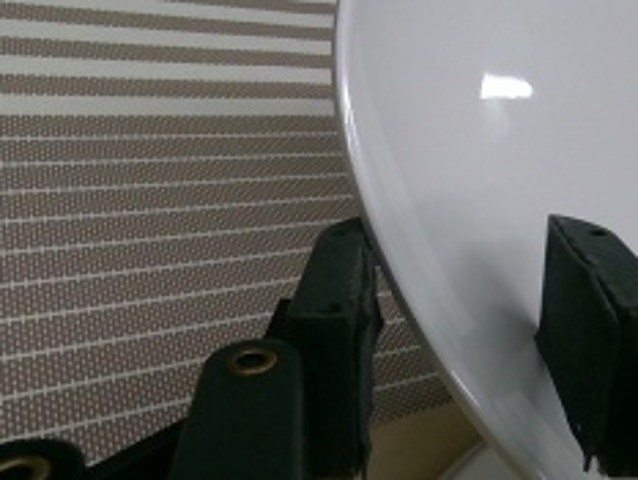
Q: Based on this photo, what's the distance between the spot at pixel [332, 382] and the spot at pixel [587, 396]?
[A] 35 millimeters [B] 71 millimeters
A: [A] 35 millimeters
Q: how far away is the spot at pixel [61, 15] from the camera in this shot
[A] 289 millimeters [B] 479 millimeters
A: [A] 289 millimeters
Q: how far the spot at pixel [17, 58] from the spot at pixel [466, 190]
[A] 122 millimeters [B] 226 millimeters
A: [B] 226 millimeters
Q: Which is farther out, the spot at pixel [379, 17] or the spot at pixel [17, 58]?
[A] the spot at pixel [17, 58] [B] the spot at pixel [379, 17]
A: [A] the spot at pixel [17, 58]
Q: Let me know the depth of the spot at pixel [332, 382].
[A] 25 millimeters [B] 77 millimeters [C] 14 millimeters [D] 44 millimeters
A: [B] 77 millimeters
